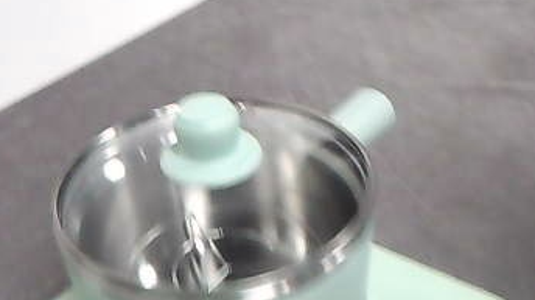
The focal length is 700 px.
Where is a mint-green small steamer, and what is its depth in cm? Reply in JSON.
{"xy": [174, 205], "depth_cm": 41.6}
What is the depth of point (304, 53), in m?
0.77
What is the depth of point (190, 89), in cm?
72.4
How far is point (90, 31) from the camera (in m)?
0.78
